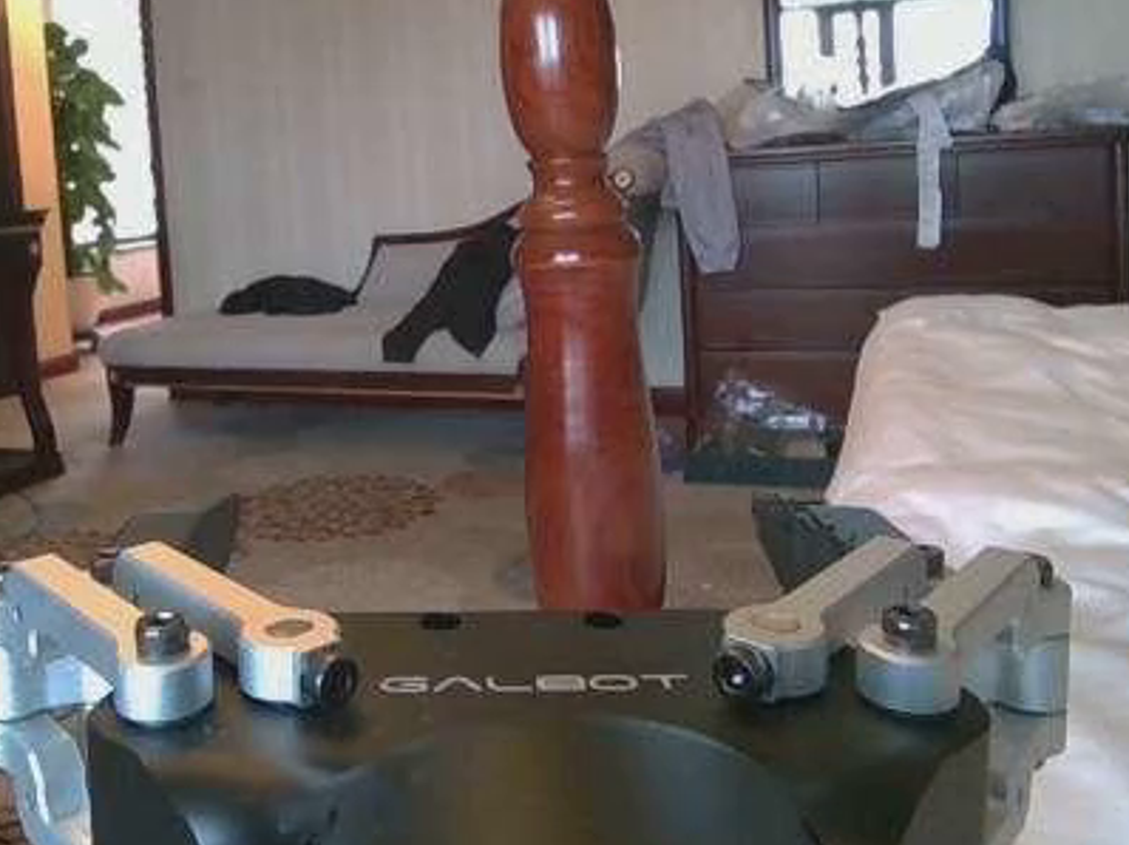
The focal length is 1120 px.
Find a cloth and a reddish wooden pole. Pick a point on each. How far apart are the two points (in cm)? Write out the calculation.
Cloth: pixel (273, 293), depth ≈ 415.8 cm
Reddish wooden pole: pixel (594, 477), depth ≈ 76.1 cm
Gap in the image plane ≈ 71.9 cm
Depth gap = 415.8 - 76.1 = 339.7 cm
Distance = sqrt(gap in the image plane^2 + depth gap^2) = sqrt(71.9^2 + 339.7^2) = 347.2 cm
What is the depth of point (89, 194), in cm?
527.1
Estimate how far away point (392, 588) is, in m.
2.374
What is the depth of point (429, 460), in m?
3.359
